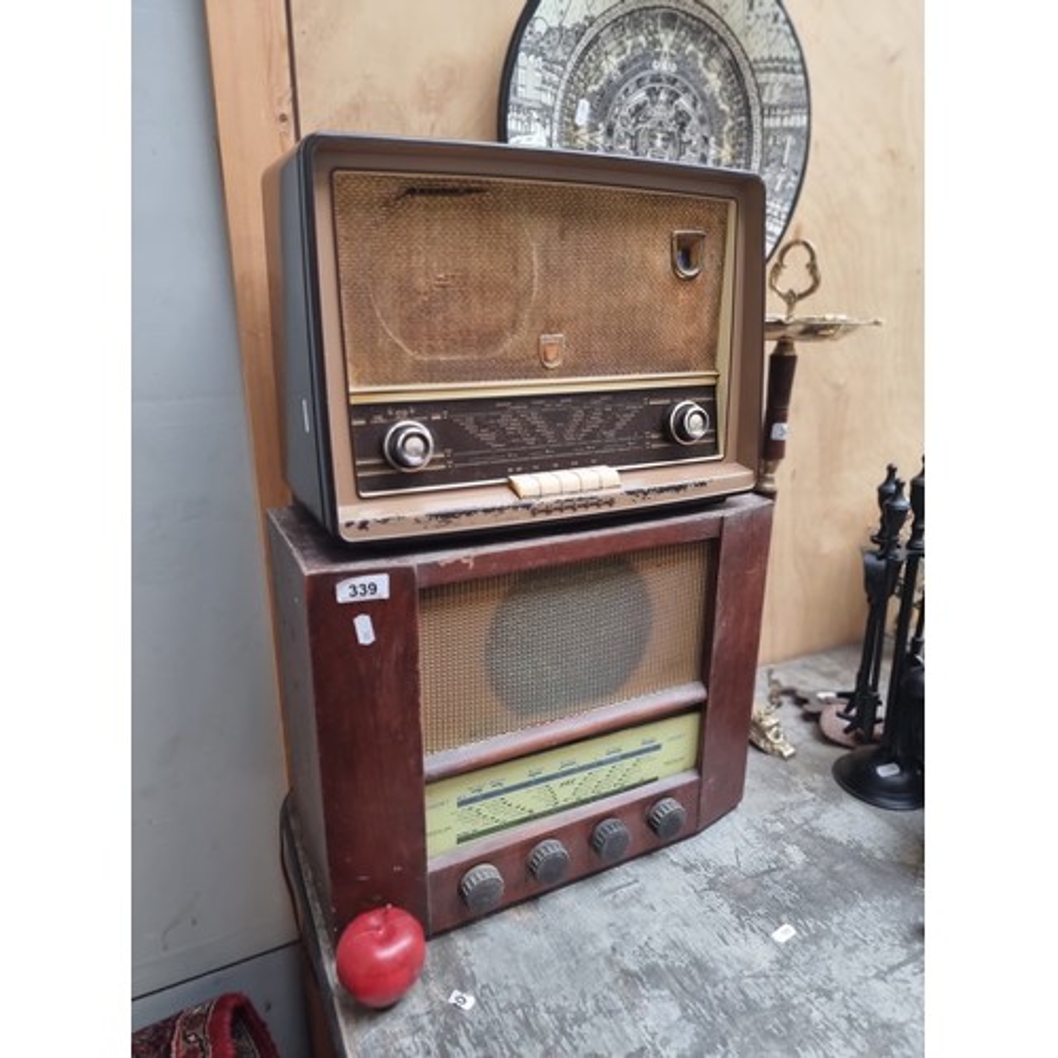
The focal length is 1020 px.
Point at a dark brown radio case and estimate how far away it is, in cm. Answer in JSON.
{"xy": [511, 703], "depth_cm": 105.6}
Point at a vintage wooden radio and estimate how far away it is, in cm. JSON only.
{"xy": [511, 333], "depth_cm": 99.4}
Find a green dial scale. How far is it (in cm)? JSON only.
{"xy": [555, 781], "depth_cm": 109.5}
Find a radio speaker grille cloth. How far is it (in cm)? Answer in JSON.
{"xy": [519, 282], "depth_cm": 98.8}
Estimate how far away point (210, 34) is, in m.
1.075
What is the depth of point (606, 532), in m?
1.032
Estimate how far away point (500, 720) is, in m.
1.053
